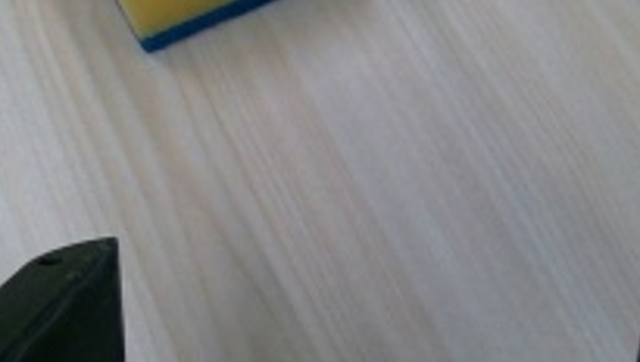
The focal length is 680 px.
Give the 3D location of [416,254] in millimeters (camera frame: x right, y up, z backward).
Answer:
(23, -18, -163)

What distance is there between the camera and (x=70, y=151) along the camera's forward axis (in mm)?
165

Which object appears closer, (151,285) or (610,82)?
(151,285)

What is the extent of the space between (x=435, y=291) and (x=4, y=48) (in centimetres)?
12.3

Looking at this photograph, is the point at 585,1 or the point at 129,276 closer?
the point at 129,276

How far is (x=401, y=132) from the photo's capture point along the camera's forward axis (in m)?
0.172

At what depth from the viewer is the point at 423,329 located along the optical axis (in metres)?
0.158

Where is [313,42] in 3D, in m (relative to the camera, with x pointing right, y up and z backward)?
(-0.002, 0.036, -0.178)

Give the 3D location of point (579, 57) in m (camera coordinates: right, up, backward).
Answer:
(0.068, 0.032, -0.182)

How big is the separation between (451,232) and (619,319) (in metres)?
0.045

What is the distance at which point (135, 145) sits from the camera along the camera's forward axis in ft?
0.546

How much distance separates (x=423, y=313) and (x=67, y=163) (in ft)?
0.304

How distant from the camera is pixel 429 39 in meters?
0.180

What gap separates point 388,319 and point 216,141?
6.0 centimetres

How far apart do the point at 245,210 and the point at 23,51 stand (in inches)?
2.73

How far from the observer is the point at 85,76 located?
6.72 inches

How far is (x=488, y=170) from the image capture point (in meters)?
0.171

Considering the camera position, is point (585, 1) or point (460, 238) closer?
point (460, 238)

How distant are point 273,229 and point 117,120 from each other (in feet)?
0.155

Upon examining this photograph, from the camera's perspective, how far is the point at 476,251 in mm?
164

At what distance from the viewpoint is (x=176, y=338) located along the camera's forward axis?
15.3cm
